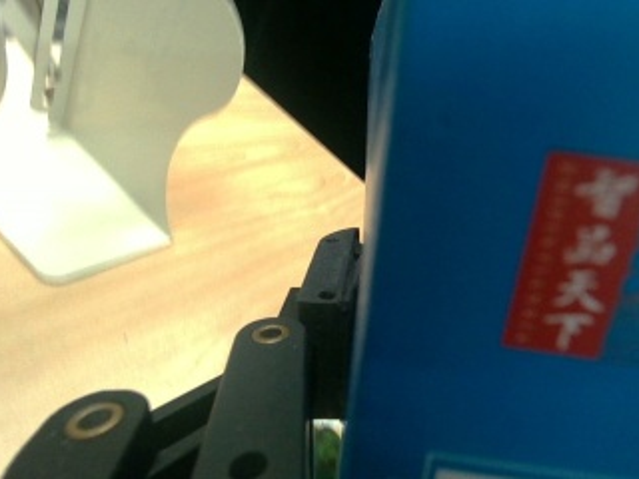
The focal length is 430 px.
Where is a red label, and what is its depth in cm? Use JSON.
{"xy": [598, 190], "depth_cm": 4.8}
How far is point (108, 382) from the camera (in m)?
0.231
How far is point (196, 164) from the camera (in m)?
0.401
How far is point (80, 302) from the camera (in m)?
0.252
